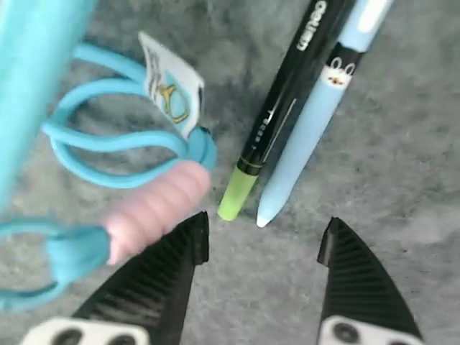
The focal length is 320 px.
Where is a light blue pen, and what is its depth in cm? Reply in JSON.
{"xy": [366, 17], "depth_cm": 10.6}
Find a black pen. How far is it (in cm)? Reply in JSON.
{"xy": [321, 16], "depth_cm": 10.6}
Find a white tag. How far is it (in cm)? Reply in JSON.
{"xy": [173, 84], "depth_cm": 10.3}
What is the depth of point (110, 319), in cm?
7.5
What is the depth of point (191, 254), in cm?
11.0
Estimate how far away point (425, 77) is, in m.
0.123
